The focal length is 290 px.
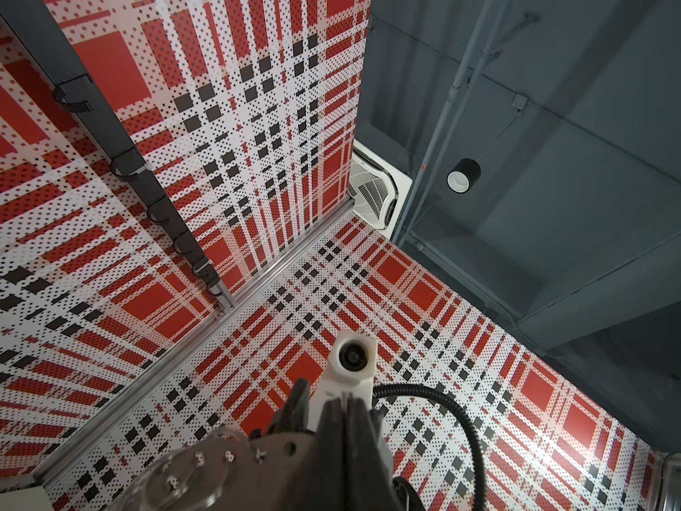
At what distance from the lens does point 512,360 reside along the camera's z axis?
773mm

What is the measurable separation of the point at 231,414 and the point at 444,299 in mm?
627

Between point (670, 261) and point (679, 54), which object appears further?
point (670, 261)

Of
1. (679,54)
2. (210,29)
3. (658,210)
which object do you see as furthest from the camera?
(658,210)

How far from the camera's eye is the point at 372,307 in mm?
820

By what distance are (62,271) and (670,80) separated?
259.5 cm

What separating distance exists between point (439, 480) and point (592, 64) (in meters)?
2.260

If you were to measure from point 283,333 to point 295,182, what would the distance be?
1.221 ft

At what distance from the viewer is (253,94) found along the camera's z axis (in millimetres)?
452

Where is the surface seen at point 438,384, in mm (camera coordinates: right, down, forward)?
(251, 308, 734)

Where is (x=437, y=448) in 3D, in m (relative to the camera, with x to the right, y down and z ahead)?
(0.226, 0.419, 0.669)

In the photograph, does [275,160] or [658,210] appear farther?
[658,210]

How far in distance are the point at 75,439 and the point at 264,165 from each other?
0.666 metres

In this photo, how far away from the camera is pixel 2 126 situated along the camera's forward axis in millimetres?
281

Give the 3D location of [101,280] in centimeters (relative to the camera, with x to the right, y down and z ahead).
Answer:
(-38.0, 3.7, 46.2)

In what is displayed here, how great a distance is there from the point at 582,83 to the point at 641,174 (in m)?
0.678

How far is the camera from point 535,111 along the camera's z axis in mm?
2031

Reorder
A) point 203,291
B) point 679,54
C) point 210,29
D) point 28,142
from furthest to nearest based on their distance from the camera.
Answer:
point 679,54
point 203,291
point 210,29
point 28,142

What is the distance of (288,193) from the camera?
687mm

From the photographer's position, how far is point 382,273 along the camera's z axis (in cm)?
87.3

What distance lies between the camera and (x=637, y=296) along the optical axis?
192.4 cm

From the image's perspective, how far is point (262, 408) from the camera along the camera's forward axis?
689 mm

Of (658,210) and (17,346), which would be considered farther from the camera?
(658,210)
